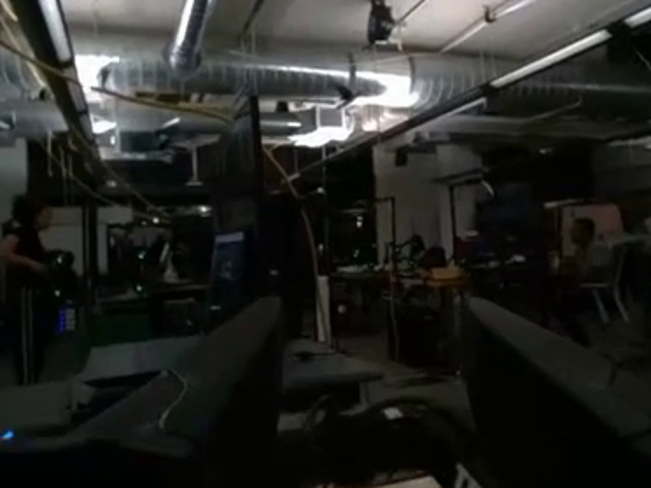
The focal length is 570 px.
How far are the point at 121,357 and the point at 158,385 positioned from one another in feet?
3.841

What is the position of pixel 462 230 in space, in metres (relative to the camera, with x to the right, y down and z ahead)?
(1.265, -0.133, 5.280)

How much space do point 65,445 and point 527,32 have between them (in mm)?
5004

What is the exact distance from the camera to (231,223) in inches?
45.77

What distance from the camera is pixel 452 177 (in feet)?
17.708

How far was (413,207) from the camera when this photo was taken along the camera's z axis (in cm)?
535.9

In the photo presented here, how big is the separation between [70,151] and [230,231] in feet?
13.459

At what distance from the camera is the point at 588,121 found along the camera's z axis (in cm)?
531.5

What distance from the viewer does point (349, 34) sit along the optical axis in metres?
4.411

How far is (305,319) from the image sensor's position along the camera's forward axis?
1402 millimetres

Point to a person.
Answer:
[27,282]

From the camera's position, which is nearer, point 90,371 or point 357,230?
point 90,371

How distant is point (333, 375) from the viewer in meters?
1.048

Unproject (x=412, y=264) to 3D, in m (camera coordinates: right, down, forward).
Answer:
(0.783, 0.187, 5.205)

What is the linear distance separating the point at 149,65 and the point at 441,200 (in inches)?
111.82

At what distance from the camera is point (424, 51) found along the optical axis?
15.480 feet

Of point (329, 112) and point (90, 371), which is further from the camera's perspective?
point (329, 112)
